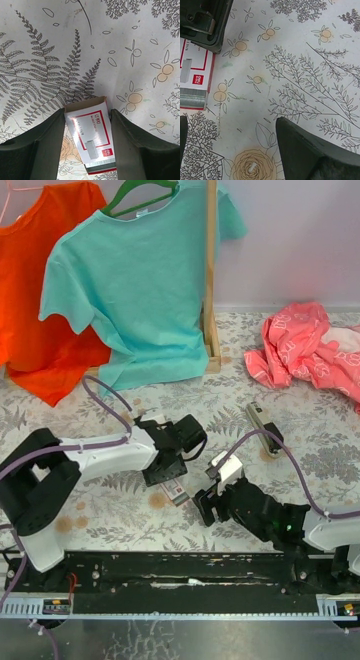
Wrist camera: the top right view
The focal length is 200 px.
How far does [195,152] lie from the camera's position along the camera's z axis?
0.177m

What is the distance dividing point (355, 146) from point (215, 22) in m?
0.165

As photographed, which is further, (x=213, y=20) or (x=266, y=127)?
(x=266, y=127)

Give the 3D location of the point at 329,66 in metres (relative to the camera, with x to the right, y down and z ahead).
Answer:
(0.060, -0.024, 0.224)

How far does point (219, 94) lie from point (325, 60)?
0.116 m

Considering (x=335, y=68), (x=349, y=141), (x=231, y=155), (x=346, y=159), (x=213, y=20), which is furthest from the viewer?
(x=335, y=68)

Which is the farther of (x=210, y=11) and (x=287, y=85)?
(x=287, y=85)

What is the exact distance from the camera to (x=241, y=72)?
20.9 centimetres

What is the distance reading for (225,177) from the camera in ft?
0.572

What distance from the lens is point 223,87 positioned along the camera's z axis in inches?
7.92

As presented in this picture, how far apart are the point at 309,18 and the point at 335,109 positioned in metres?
0.107

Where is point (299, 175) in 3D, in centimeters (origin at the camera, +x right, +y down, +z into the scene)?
(1.4, 4.2, 10.2)

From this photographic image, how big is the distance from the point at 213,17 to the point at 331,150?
0.102 m

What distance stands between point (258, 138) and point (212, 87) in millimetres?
68

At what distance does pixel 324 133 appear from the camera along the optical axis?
0.658ft

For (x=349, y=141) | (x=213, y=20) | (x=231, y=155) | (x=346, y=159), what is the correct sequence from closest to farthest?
(x=346, y=159) < (x=213, y=20) < (x=231, y=155) < (x=349, y=141)

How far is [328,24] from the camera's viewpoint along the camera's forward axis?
0.791 feet

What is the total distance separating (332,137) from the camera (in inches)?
7.89

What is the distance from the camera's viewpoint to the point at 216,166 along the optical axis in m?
0.176

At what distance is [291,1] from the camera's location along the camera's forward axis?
0.806 ft

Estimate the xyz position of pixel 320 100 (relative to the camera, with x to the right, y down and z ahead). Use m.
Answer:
(0.048, 0.011, 0.211)

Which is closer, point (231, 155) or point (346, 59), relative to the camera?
point (231, 155)

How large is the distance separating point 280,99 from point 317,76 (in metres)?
0.046
